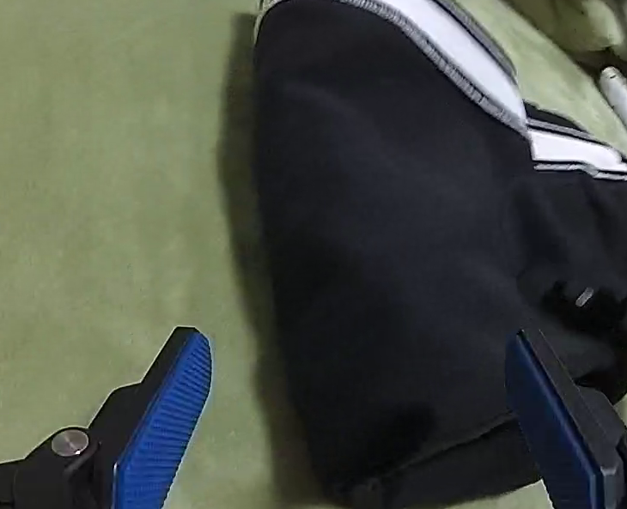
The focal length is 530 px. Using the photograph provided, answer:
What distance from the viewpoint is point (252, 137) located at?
24.4 cm

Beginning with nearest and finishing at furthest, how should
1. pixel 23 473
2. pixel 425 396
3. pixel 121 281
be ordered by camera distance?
1. pixel 23 473
2. pixel 425 396
3. pixel 121 281

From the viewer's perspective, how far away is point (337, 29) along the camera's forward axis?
21.0cm

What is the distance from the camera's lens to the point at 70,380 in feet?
0.477

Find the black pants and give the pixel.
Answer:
(393, 223)

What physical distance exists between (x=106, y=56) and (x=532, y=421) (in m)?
0.221

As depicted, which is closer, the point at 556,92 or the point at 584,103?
the point at 556,92

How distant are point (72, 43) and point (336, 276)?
15.9cm

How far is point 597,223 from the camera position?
38.3cm

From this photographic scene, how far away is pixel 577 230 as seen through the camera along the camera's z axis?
1.168ft

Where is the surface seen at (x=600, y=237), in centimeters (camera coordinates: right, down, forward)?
(23.0, -1.0, 38.1)

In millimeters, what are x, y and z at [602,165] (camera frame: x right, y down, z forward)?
(253, -74, 410)

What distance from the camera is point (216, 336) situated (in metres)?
0.182

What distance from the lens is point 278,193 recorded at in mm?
183

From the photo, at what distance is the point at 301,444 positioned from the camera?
0.588ft

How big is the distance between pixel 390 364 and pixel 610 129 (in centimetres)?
71.4

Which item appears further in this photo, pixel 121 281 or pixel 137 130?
pixel 137 130
